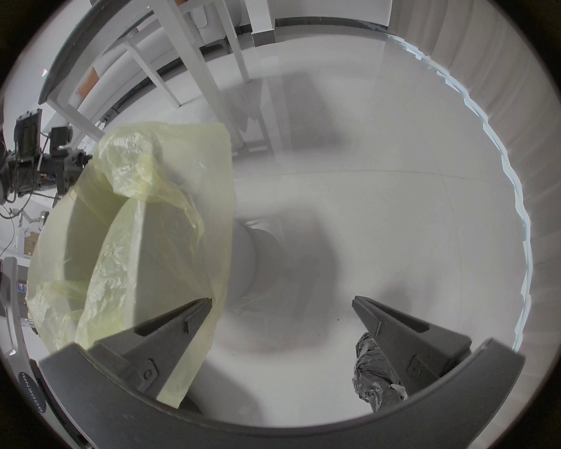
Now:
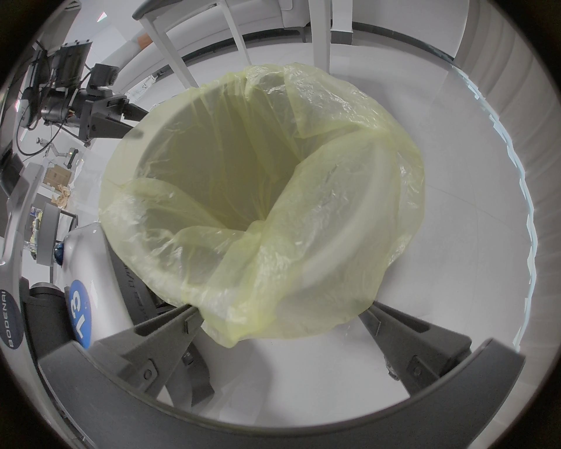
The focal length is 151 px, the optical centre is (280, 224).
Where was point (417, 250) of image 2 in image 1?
[375, 252]
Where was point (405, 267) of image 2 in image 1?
[364, 276]
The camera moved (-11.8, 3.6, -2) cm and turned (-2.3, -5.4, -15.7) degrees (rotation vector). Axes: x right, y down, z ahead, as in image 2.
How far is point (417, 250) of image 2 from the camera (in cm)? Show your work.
Same point in image 1: (375, 252)
Lens distortion: too large to triangulate
Depth by eye ≈ 25.8 cm
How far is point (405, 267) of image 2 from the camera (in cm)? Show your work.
Same point in image 1: (364, 276)
Lens distortion: too large to triangulate
Depth by eye ≈ 25.6 cm
